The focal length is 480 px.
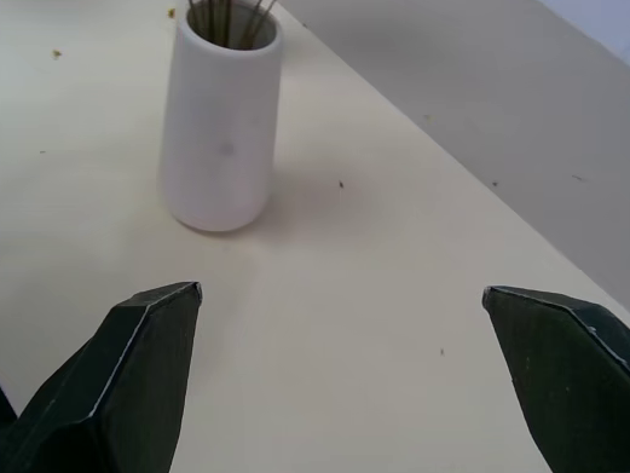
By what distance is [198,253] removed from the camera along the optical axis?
1.074 feet

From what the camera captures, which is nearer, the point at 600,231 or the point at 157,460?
the point at 157,460

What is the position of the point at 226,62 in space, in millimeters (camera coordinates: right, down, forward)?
(-44, -86, 238)

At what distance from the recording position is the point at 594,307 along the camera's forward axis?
76 mm

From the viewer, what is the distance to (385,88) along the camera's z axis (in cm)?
49.4

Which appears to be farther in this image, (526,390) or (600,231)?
(600,231)

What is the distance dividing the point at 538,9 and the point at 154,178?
62.7 centimetres

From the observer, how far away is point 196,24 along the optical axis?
26.0 cm

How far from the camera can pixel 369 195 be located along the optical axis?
0.401 m

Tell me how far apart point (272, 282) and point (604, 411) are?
0.891 ft

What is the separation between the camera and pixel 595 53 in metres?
0.661

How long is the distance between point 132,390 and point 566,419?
0.218 feet

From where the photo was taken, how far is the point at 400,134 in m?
0.458

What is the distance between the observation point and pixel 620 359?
0.066 metres

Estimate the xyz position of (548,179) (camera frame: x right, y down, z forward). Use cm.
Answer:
(22.8, -5.6, 47.3)

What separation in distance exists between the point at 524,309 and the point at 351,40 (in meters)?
0.496

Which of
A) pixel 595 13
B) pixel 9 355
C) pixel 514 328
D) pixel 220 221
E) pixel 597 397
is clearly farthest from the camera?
pixel 595 13

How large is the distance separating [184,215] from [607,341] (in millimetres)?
292

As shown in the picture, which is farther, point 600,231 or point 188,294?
point 600,231

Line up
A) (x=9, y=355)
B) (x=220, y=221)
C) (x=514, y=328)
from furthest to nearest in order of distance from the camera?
(x=220, y=221) > (x=9, y=355) > (x=514, y=328)

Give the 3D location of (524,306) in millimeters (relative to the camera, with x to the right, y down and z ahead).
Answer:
(38, 13, 88)

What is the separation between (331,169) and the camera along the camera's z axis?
40.5cm

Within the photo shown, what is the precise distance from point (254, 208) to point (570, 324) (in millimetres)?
276
